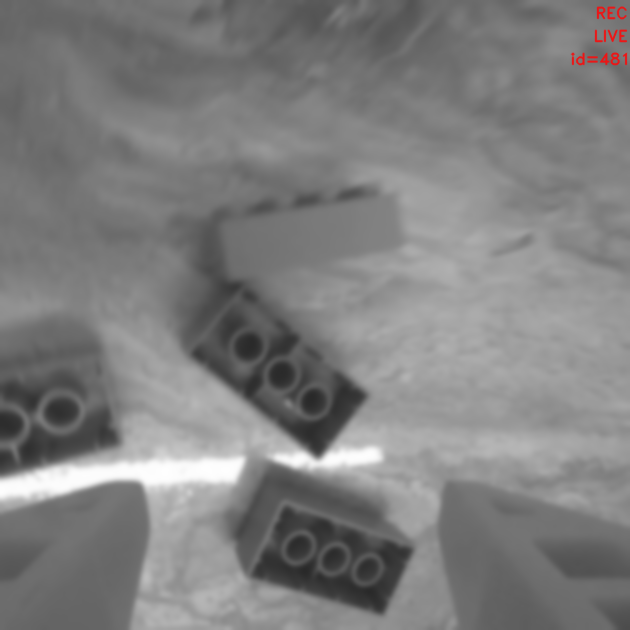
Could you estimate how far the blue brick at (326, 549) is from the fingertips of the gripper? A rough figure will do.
About 11 cm.

